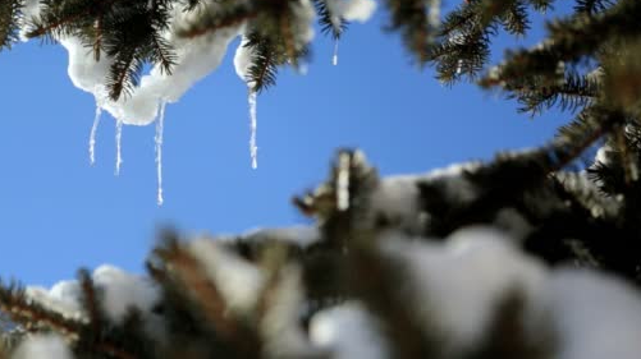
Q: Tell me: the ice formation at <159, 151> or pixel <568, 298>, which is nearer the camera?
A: Of the ice formation at <159, 151> and pixel <568, 298>, the shallower in depth is pixel <568, 298>.
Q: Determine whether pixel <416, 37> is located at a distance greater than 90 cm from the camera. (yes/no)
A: no
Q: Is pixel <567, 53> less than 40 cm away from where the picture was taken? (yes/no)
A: no
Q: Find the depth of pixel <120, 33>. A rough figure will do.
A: Pixel <120, 33> appears at a camera distance of 103 cm.
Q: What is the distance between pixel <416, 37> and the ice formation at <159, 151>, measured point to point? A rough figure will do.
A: The segment joining pixel <416, 37> and the ice formation at <159, 151> has a length of 54 cm.
